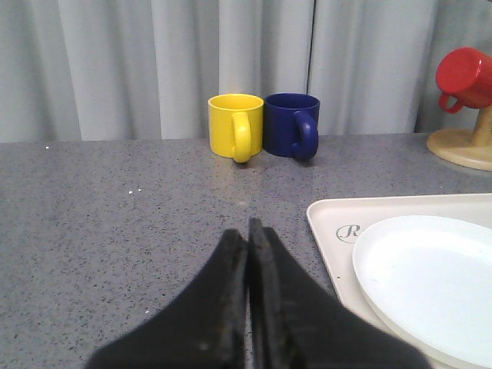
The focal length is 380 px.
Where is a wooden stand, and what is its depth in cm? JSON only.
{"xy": [467, 147], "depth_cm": 61.3}
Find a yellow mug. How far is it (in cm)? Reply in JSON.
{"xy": [234, 113], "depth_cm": 56.5}
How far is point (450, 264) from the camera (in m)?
0.375
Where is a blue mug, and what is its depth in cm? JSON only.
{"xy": [290, 114], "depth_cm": 56.8}
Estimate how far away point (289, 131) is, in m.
0.582
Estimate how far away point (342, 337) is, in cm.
6.2
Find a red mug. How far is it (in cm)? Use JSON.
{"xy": [463, 76], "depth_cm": 51.1}
